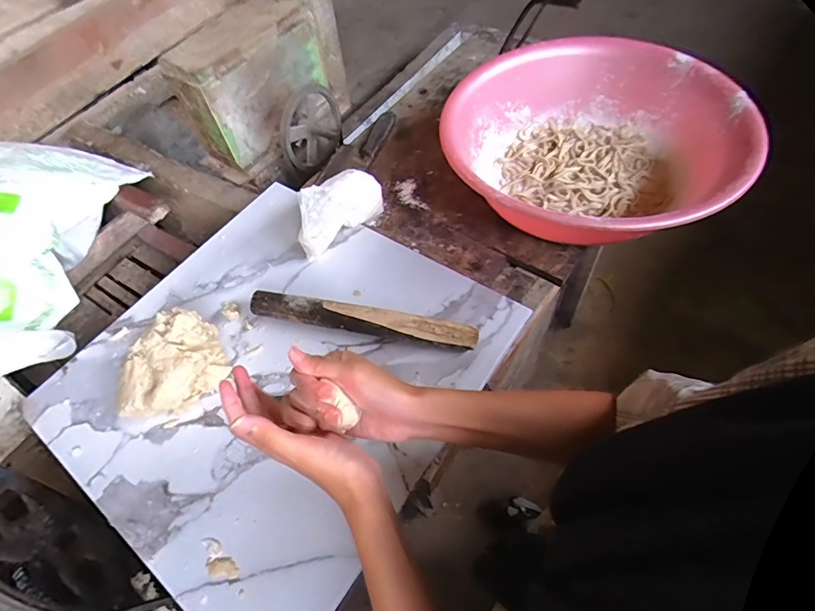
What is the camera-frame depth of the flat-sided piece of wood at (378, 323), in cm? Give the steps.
Edge pixels: (250, 302), (479, 337)
Real size across the line of sight ≈ 30.4 cm
Size in the image = √((479 - 250)² + (337 - 302)²) = 232 px
Focal length ≈ 440 px
Distance from the camera = focal length · real size / size in the image = 440 · 30.4 / 232 = 57.7 cm
